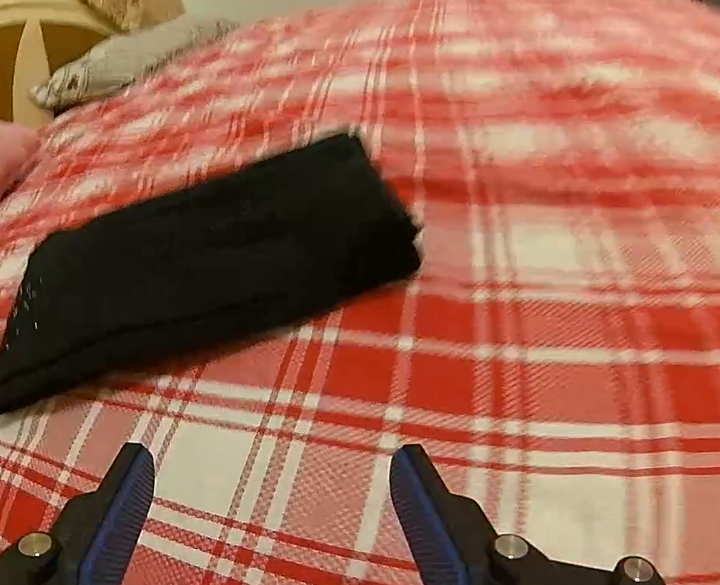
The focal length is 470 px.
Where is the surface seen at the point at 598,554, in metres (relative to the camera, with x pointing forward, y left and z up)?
(0.136, -0.093, -0.091)

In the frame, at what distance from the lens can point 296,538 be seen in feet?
0.54

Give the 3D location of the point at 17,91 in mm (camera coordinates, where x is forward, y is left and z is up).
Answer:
(913, 869, 568)

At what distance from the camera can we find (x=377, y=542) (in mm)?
159

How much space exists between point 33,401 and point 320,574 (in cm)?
21.2

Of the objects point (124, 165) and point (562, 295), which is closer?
point (562, 295)

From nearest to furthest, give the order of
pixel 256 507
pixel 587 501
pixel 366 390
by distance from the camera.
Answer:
pixel 587 501 → pixel 256 507 → pixel 366 390

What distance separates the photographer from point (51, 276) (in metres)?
0.29

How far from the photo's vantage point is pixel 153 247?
11.18 inches

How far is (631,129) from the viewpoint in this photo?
35.7 centimetres

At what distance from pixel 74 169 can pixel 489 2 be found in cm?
94.7

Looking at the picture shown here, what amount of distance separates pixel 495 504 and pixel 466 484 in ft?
0.05

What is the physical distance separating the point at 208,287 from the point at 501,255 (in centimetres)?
16.9

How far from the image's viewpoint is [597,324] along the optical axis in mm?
218

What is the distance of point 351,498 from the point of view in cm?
17.4

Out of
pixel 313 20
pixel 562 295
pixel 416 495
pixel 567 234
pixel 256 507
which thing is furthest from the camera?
pixel 313 20

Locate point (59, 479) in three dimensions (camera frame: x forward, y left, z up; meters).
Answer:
(0.199, 0.158, -0.101)

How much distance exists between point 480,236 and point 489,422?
130mm

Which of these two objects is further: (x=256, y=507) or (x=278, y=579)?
(x=256, y=507)

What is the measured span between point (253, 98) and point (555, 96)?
380 millimetres

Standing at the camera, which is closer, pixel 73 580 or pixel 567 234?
pixel 73 580

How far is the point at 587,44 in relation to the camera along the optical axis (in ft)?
1.83

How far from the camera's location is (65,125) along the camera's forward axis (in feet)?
2.83
